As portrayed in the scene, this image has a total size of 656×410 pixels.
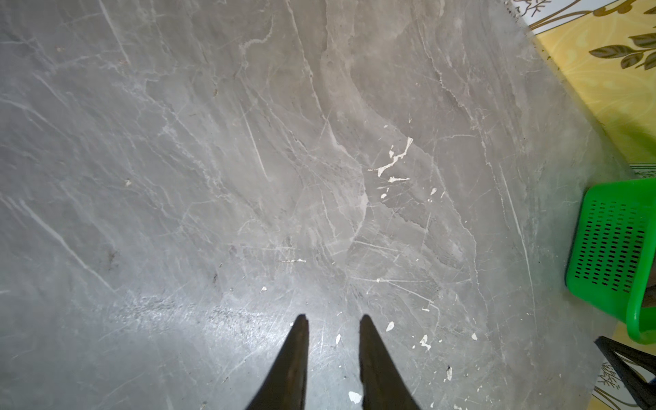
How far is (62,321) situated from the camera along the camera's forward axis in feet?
0.566

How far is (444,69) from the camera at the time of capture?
10.32 inches

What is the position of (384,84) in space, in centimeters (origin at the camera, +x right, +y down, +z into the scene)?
(5.7, -11.2, 24.1)

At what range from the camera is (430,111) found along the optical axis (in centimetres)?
26.1

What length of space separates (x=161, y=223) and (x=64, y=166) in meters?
0.071

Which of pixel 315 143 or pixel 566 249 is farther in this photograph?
pixel 566 249

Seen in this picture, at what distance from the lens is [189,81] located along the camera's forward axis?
0.185 m

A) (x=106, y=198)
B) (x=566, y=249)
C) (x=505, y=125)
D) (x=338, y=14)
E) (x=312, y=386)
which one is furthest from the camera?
(x=566, y=249)

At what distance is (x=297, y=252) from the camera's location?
0.747ft

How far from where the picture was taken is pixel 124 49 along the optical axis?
0.170m

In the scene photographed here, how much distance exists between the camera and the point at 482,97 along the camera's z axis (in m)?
0.284

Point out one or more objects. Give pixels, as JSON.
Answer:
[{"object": "green basket", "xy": [611, 241]}]

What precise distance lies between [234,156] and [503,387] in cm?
53.1

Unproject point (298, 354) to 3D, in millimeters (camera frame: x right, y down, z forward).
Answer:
(-10, 46, 72)

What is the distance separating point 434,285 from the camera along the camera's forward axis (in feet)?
0.960

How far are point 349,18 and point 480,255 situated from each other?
1.051 ft

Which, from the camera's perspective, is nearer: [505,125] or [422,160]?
[422,160]

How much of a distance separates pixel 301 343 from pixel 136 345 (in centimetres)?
20.0
